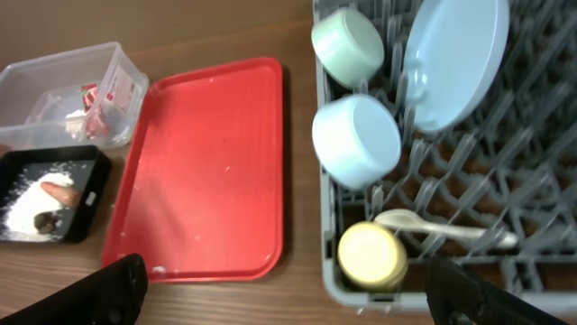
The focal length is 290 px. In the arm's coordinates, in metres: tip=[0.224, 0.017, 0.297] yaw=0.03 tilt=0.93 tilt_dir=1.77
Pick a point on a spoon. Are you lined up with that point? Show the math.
Spoon: pixel (446, 229)
Spot straight below the gripper: (336, 300)
Gap right in the picture ≈ 0.128 m
Gap up in the picture ≈ 0.074 m
Picture right, in the arm's axes = (cos(yaw), sin(yaw)) = (cos(0.03), sin(0.03)) = (1.000, 0.030)
Picture up, in the arm's axes = (-sin(yaw), cos(yaw)) = (-0.030, 1.000)
Move = gap right · picture right + gap up · picture up = 0.128 · (1.000, 0.030) + 0.074 · (-0.030, 1.000) = (0.126, 0.078) m
Target = tip + move = (0.224, 0.017) + (0.126, 0.078) = (0.350, 0.095) m
Distance to move = √(0.126² + 0.078²) = 0.148 m
Lined up (within 0.02 m)? 0.148 ≥ 0.02, so no
